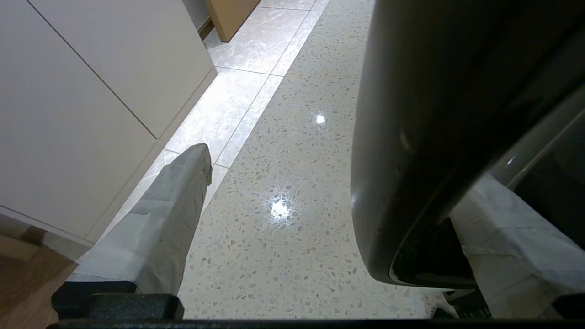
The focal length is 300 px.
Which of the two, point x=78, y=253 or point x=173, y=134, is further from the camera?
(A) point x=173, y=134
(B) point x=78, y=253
(A) point x=173, y=134
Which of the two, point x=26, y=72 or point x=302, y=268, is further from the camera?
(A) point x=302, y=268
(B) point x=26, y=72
(B) point x=26, y=72
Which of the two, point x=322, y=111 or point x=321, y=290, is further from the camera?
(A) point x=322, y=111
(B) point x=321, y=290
(A) point x=322, y=111
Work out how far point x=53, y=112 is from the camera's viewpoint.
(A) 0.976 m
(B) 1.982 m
(A) 0.976 m
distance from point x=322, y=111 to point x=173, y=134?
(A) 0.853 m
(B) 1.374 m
(B) 1.374 m
